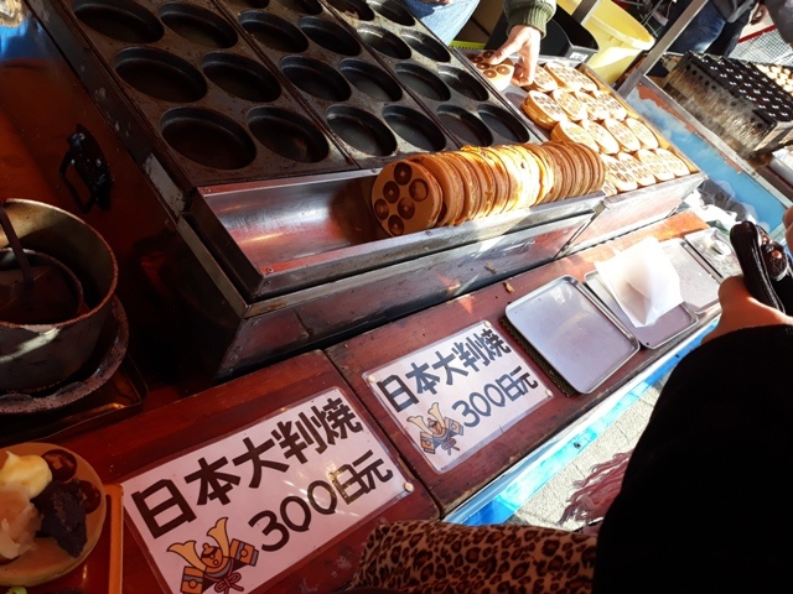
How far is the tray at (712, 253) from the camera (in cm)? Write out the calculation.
Edge pixels: (697, 231), (740, 274)
True size ≈ 16.2 cm
Size in the image = √((740 − 697)² + (274 − 231)²) = 61 px
Focal length ≈ 620 px
Distance = focal length × true size ÷ size in the image = 620 × 16.2 ÷ 61 = 164.7 cm
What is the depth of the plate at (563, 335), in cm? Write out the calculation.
Edge pixels: (532, 291), (614, 373)
True size ≈ 20.4 cm
Size in the image = √((614 − 532)² + (373 − 291)²) = 116 px
Distance = focal length × true size ÷ size in the image = 620 × 20.4 ÷ 116 = 109.0 cm
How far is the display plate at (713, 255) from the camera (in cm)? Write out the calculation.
Edge pixels: (698, 231), (740, 274)
True size ≈ 16.2 cm
Size in the image = √((740 − 698)² + (274 − 231)²) = 60 px
Distance = focal length × true size ÷ size in the image = 620 × 16.2 ÷ 60 = 167.4 cm
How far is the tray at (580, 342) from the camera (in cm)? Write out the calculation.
Edge pixels: (530, 292), (613, 374)
True size ≈ 20.4 cm
Size in the image = √((613 − 530)² + (374 − 292)²) = 117 px
Distance = focal length × true size ÷ size in the image = 620 × 20.4 ÷ 117 = 108.1 cm
